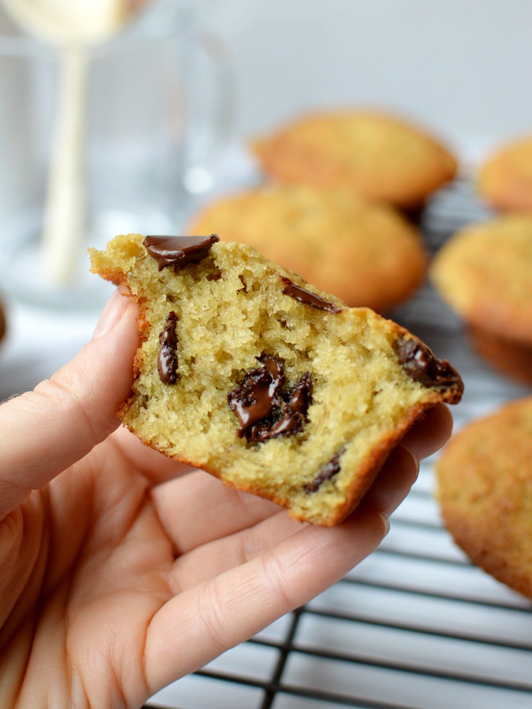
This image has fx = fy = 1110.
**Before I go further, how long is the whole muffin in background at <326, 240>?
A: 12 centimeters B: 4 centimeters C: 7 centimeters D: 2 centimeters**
C

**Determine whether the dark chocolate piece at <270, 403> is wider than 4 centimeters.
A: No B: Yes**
A

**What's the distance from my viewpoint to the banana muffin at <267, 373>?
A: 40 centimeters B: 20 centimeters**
B

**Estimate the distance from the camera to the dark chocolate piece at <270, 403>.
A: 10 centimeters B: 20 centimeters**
B

